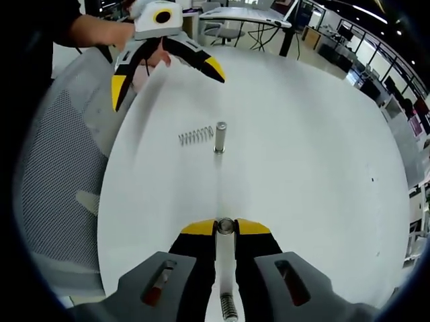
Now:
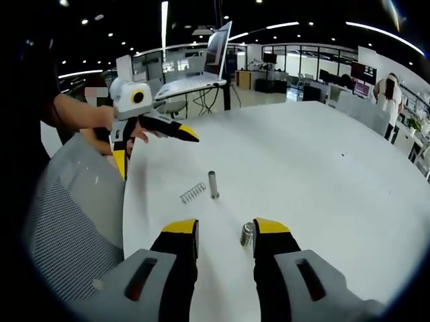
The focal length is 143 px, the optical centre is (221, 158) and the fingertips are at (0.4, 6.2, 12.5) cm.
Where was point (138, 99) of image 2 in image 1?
[163, 19]
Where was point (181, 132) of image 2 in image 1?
[206, 65]
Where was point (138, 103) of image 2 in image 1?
[162, 23]
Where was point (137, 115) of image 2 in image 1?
[159, 36]
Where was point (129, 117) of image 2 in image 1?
[148, 37]
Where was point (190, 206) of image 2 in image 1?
[187, 150]
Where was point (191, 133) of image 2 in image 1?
[218, 70]
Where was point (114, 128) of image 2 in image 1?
[126, 48]
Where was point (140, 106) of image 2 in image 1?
[163, 27]
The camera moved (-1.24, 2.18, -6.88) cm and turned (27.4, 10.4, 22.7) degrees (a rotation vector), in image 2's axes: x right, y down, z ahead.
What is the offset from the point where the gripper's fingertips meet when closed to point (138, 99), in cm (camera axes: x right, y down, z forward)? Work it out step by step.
Same point in image 1: (163, 19)
Lens distortion: too large to triangulate
Depth by eye ≈ 19.8 cm
Right of the camera ≈ -14.0 cm
Down from the camera ≈ -10.1 cm
Offset = (right, down, depth) − fingertips = (-14.0, -10.1, 19.8) − (0.4, 6.2, 12.5) = (-14.4, -16.3, 7.3) cm
Would closing now pinch that exact spot? no
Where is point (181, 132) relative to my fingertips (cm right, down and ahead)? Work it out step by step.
Same point in image 1: (206, 65)
Lens distortion: too large to triangulate
Depth by eye ≈ 26.5 cm
Right of the camera ≈ -7.7 cm
Down from the camera ≈ -5.1 cm
Offset = (right, down, depth) − fingertips = (-7.7, -5.1, 26.5) − (0.4, 6.2, 12.5) = (-8.1, -11.3, 14.0) cm
Would closing now pinch that exact spot? no
